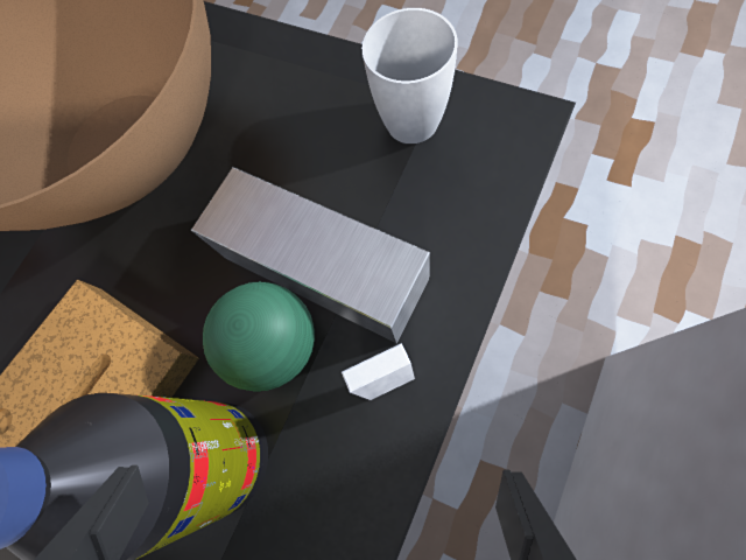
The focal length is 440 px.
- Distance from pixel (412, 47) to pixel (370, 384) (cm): 23.9 centimetres
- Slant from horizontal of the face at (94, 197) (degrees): 73 degrees
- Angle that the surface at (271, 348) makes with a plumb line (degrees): 51 degrees
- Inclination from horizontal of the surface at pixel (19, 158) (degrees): 47 degrees
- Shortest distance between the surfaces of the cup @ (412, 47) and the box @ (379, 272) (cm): 8.4 centimetres
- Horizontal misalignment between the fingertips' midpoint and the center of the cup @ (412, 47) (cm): 24.6 centimetres
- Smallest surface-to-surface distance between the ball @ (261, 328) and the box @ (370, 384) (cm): 3.4 centimetres
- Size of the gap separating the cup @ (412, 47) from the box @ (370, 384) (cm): 16.0 centimetres
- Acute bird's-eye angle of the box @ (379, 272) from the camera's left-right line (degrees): 28 degrees
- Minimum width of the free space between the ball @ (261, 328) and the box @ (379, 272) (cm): 0.4 centimetres
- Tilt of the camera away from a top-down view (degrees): 19 degrees
